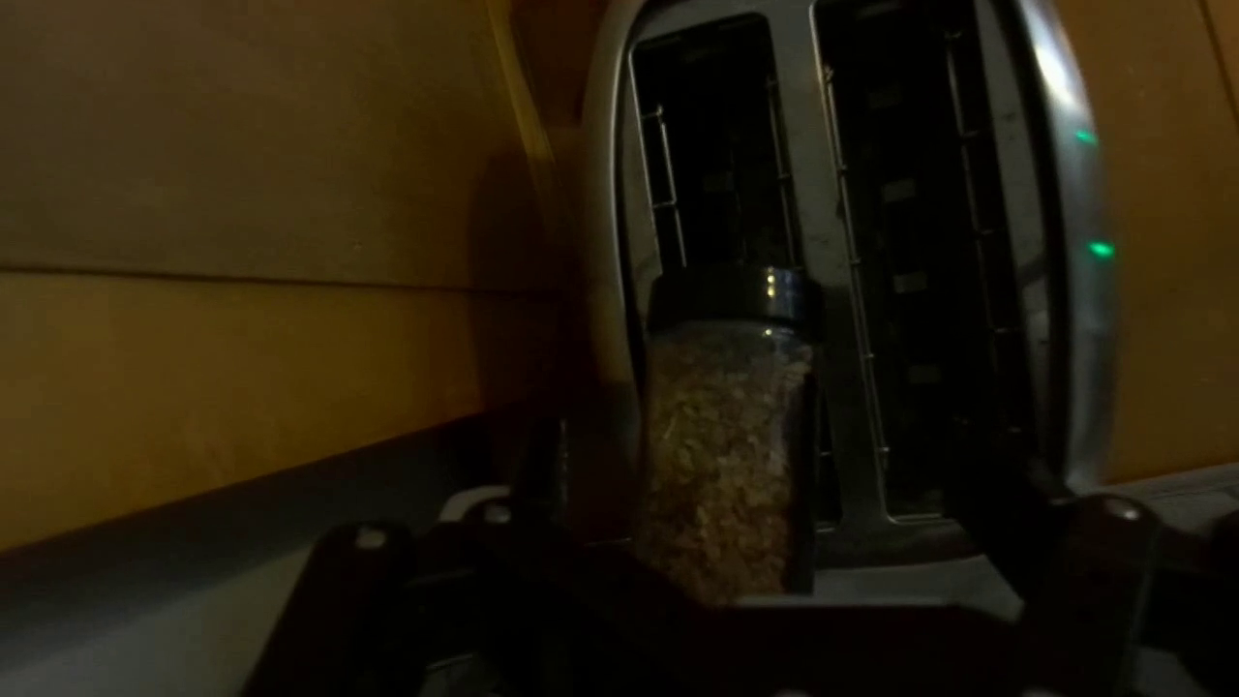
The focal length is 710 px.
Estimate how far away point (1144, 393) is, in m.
0.323
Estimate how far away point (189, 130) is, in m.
0.161
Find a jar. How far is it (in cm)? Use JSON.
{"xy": [729, 456], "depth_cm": 16.2}
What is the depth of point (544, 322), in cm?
32.4
